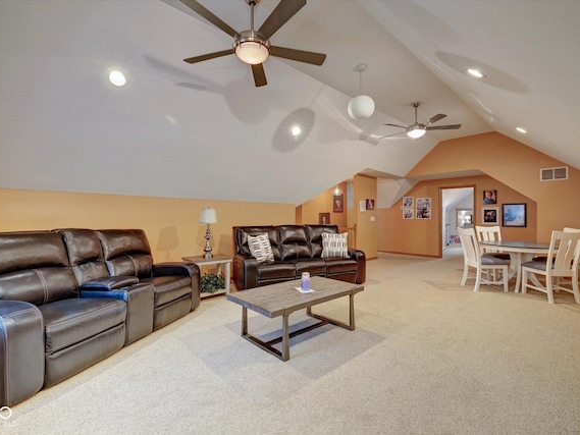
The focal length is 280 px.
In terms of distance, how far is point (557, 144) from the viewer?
381 cm

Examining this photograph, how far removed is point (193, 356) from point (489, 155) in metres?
6.89

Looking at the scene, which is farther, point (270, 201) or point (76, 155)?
point (270, 201)

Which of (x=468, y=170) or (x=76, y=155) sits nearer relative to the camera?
(x=76, y=155)

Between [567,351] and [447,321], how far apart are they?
0.96m

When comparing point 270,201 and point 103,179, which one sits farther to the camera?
point 270,201

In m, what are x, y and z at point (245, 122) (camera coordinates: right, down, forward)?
(-0.62, -1.31, 3.89)

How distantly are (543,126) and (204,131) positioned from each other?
423 centimetres

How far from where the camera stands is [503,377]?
2003 millimetres

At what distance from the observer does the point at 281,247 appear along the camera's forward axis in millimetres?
4754

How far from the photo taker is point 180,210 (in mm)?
4490

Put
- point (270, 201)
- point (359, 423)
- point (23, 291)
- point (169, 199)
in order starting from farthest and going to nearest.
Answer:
point (270, 201), point (169, 199), point (23, 291), point (359, 423)

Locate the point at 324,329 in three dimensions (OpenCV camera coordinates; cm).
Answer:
(36, 116, 289)

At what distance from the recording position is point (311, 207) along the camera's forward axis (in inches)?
330

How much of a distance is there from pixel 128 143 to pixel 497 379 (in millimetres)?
4189

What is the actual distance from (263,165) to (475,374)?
3.80 meters

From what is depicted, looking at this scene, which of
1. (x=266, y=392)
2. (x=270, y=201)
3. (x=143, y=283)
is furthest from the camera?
(x=270, y=201)

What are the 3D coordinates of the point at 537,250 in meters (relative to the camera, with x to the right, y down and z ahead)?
(3.48, 0.46, 3.86)

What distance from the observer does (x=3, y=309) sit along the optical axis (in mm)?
1782

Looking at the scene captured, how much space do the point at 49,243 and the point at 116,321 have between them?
3.33ft

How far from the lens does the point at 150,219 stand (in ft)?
13.7

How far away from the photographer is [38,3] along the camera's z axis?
85.5 inches

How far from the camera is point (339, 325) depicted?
292 cm
